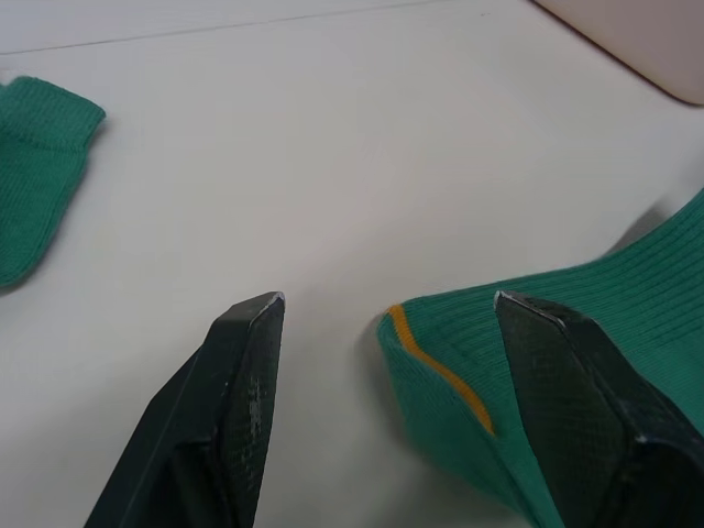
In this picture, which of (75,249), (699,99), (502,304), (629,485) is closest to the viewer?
(629,485)

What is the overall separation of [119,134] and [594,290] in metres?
0.18

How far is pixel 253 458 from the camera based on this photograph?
0.07m

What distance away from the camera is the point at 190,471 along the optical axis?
0.06 meters

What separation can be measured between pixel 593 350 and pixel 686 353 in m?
0.11

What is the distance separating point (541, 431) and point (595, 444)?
1.6cm

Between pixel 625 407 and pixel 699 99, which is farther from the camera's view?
pixel 699 99

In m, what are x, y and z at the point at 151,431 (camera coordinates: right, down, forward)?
(-0.027, 0.023, 0.058)

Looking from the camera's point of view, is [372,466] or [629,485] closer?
[629,485]

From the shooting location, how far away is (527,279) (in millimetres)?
149

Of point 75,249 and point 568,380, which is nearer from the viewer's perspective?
point 568,380

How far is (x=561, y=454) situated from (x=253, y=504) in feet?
0.17

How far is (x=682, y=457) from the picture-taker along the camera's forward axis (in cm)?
5.3

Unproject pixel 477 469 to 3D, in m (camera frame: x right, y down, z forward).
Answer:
(0.030, 0.049, 0.102)

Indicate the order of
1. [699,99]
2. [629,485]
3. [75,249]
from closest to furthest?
[629,485] → [75,249] → [699,99]

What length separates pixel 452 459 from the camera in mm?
106

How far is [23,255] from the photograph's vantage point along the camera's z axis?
0.13 meters

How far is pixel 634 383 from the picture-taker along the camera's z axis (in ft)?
0.20

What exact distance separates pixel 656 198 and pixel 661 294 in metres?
0.11

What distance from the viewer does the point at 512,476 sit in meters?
0.10

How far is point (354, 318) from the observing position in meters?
0.14

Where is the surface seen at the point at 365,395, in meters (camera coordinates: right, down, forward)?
(0.004, 0.039, 0.126)

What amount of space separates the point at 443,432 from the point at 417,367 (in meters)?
0.02
